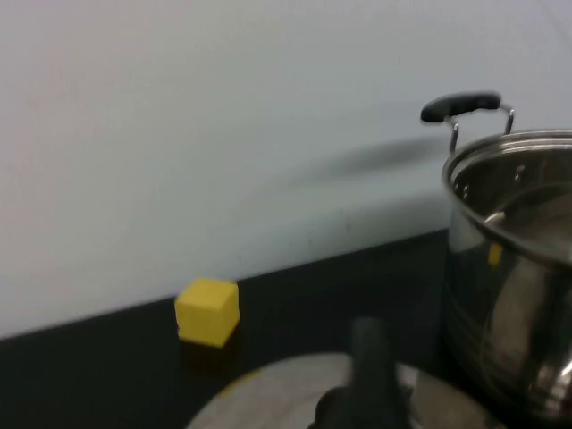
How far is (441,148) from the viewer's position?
534mm

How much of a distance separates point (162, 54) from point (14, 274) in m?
0.21

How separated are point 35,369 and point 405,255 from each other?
0.34 meters

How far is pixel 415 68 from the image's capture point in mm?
485

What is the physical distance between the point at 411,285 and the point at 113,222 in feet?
0.86

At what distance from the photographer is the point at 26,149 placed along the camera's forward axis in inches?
15.45

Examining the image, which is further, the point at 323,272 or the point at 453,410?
the point at 323,272

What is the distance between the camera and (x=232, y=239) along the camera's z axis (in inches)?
19.32

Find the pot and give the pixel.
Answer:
(517, 269)

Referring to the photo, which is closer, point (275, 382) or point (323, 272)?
point (275, 382)

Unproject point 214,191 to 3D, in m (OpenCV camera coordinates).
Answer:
(-0.058, -0.030, 0.462)

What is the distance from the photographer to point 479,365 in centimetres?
34.9

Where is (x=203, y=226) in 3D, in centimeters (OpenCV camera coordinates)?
(-6.9, 0.0, 47.3)

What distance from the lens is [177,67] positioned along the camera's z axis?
0.40 m

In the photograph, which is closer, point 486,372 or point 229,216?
point 486,372

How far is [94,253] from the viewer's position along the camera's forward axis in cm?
44.8

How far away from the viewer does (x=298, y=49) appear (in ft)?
1.42

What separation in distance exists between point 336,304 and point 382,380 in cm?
37.4
